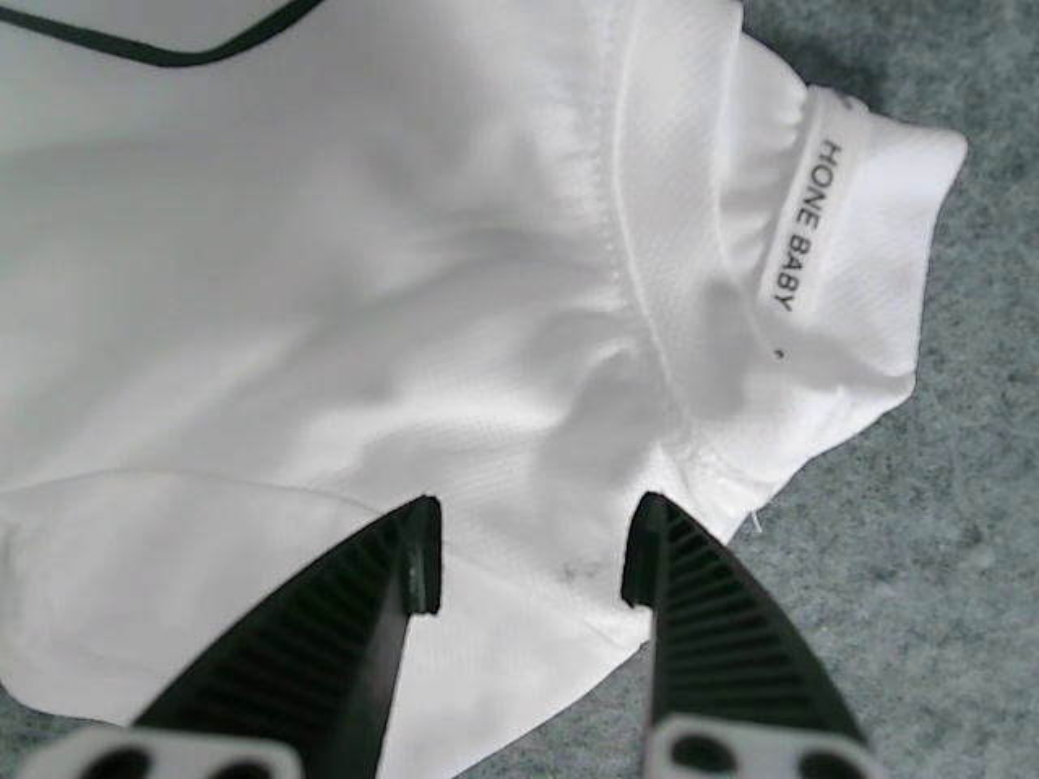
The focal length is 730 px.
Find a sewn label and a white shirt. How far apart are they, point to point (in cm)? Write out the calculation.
Sewn label: pixel (835, 137), depth ~ 14.3 cm
White shirt: pixel (463, 252), depth ~ 15.1 cm
Offset in the image plane ~ 7.5 cm
Depth offset = 15.1 - 14.3 = 0.8 cm
Straight-line distance = sqrt(offset in the image plane**2 + depth offset**2) = sqrt(7.5**2 + 0.8**2) = 7.5 cm
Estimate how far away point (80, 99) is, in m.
0.15
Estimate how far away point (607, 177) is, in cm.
14.5
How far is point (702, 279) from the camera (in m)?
0.15
